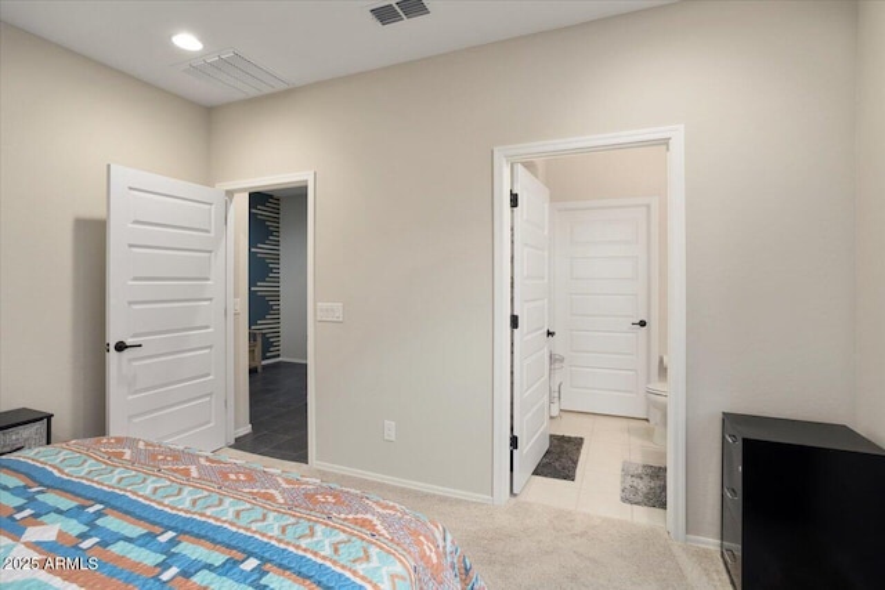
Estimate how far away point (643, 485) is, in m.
2.88
